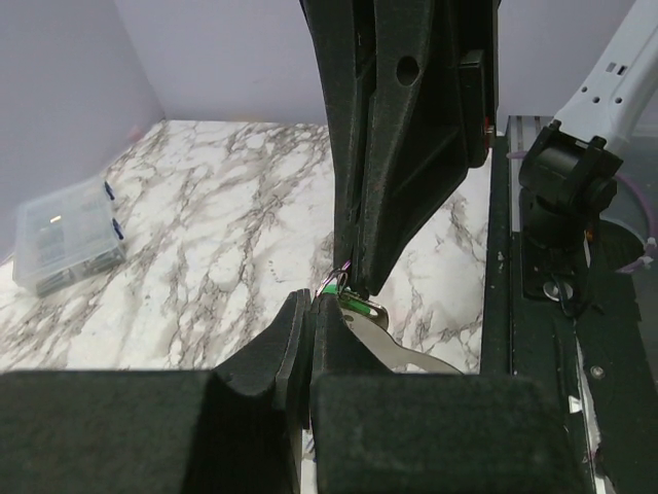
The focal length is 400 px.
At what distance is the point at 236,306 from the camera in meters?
0.498

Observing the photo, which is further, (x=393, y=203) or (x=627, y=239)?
(x=627, y=239)

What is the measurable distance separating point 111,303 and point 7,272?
0.215 meters

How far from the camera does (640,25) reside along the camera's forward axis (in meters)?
0.357

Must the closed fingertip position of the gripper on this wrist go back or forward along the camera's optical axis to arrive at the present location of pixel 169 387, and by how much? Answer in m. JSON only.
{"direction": "back", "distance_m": 0.116}

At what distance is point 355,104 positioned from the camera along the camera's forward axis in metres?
0.151

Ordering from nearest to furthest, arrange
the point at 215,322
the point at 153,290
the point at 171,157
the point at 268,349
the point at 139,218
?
the point at 268,349 → the point at 215,322 → the point at 153,290 → the point at 139,218 → the point at 171,157

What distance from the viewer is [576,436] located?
34.9 centimetres

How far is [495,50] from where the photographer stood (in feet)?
0.527

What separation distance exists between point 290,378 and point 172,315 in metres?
0.472

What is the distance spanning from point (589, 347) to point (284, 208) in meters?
0.433

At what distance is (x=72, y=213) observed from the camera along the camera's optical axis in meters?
0.623

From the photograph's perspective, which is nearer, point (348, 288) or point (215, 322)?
point (348, 288)

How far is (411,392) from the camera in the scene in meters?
0.033

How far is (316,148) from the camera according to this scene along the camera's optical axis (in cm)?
73.2

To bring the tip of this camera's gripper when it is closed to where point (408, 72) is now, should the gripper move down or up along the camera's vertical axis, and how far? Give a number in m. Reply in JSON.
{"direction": "up", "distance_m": 0.082}

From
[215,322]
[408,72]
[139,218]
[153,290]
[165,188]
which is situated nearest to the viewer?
[408,72]

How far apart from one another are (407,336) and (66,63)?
0.731 metres

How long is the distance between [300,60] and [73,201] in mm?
465

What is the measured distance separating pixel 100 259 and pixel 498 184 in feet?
1.922

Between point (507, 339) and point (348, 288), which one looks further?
point (507, 339)

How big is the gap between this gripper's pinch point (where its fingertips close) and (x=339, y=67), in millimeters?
89

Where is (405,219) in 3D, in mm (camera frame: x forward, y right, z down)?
(168, 31, -13)

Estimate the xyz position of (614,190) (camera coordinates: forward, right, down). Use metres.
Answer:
(0.407, 0.288, -0.062)

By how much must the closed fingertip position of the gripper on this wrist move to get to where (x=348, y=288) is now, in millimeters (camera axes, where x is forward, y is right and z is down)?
(9, 13, -5)

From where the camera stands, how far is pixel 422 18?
0.426 ft

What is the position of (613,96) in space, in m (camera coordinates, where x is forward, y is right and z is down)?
(0.372, 0.262, -0.145)
